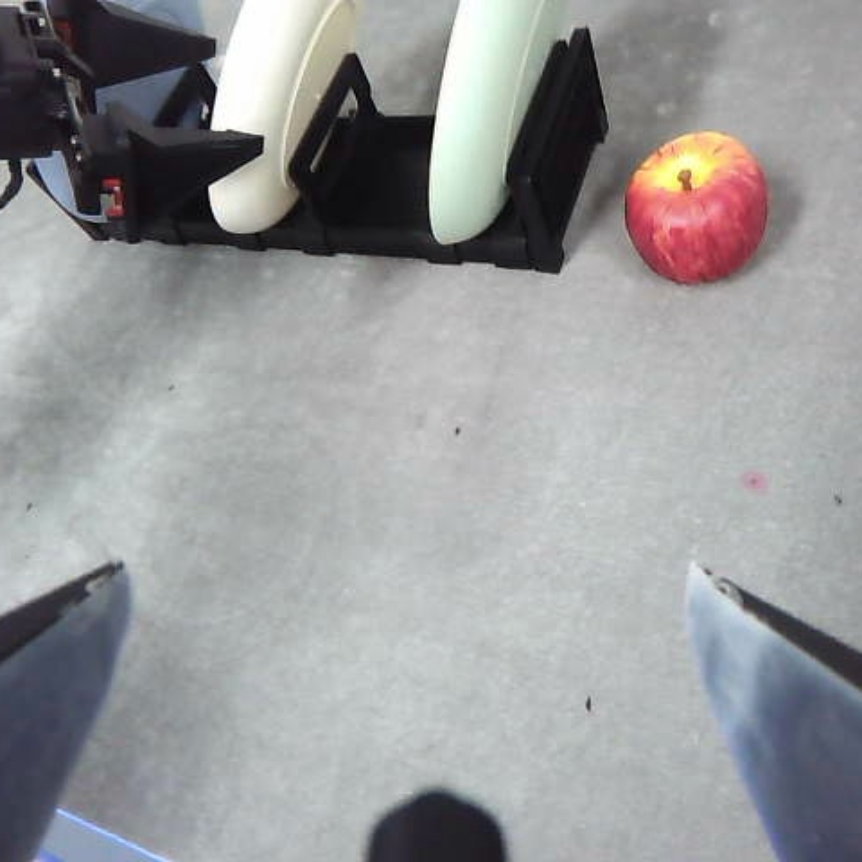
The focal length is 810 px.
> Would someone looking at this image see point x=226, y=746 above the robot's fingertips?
No.
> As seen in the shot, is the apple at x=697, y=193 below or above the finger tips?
The apple at x=697, y=193 appears above the finger tips in the shot.
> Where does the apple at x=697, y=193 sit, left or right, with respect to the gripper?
Going by the photo, right.
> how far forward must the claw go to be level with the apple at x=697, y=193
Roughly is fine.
Looks like 12 inches.
